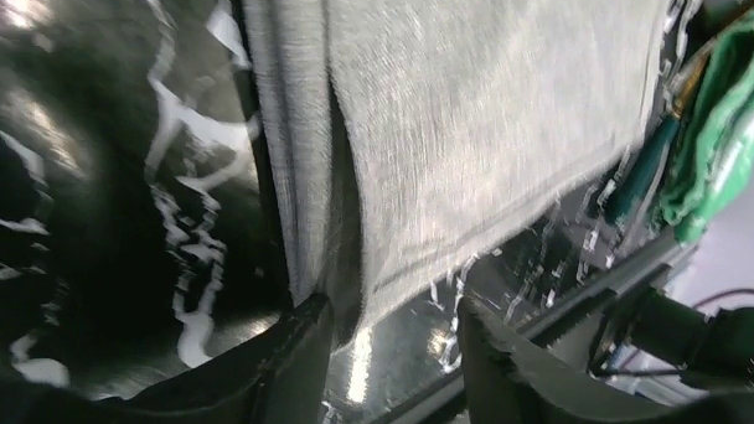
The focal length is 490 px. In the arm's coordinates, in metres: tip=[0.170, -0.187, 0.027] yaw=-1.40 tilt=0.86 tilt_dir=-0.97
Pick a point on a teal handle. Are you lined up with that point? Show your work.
Teal handle: pixel (635, 186)
Going straight down, the gripper lands at: (360, 286)
Gap right in the image ≈ 0.243 m
Gap up in the image ≈ -0.039 m (measured parallel to the ground, though from here the point appears above the landing spot)
Image right, in the arm's axes = (cos(yaw), sin(yaw)) = (cos(-1.40), sin(-1.40)) = (0.170, -0.985)
Image up, in the arm's axes = (-sin(yaw), cos(yaw)) = (0.985, 0.170)
Move = gap right * image right + gap up * image up = 0.243 * (0.170, -0.985) + (-0.039) * (0.985, 0.170) = (0.003, -0.246) m
Target = tip + move = (0.170, -0.187) + (0.003, -0.246) = (0.173, -0.433) m
Length of the move = sqrt(0.003^2 + (-0.246)^2) = 0.246 m
Lined up (within 0.02 m)? 0.246 >= 0.02, so no
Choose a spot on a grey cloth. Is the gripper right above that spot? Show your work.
Grey cloth: pixel (489, 68)
Going straight down, the gripper lands at: (360, 286)
Gap right in the image ≈ 0.062 m
Gap up in the image ≈ 0.059 m
Image right, in the arm's axes = (cos(yaw), sin(yaw)) = (cos(-1.40), sin(-1.40)) = (0.170, -0.985)
Image up, in the arm's axes = (-sin(yaw), cos(yaw)) = (0.985, 0.170)
Move = gap right * image right + gap up * image up = 0.062 * (0.170, -0.985) + 0.059 * (0.985, 0.170) = (0.069, -0.051) m
Target = tip + move = (0.170, -0.187) + (0.069, -0.051) = (0.239, -0.238) m
Length of the move = sqrt(0.069^2 + (-0.051)^2) = 0.086 m
Lined up (within 0.02 m)? 0.086 >= 0.02, so no
